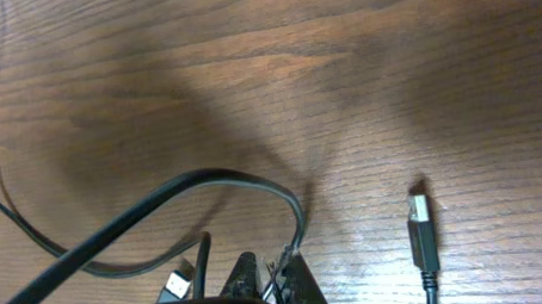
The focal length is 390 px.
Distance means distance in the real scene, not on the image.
* **the spot at (214,268) → the spot at (484,252) length:** 14.1 cm
* **lens-to-spot at (484,252) distance:** 17.1 cm
* **which nearer the spot at (35,111) vs the spot at (455,112):** The spot at (455,112)
* **depth reading for the spot at (356,10):** 19.9 cm
